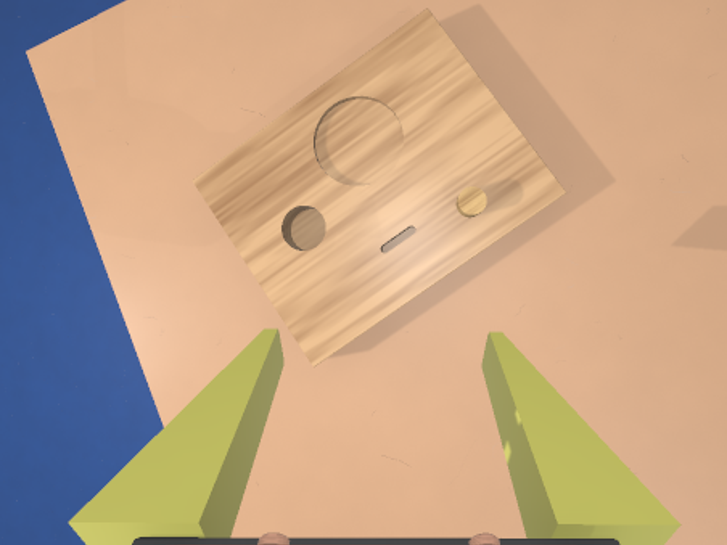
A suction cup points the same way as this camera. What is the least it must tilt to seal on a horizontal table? 10 degrees
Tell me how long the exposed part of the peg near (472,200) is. 1 cm
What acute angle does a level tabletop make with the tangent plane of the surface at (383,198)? 0 degrees
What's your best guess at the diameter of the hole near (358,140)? 5 cm
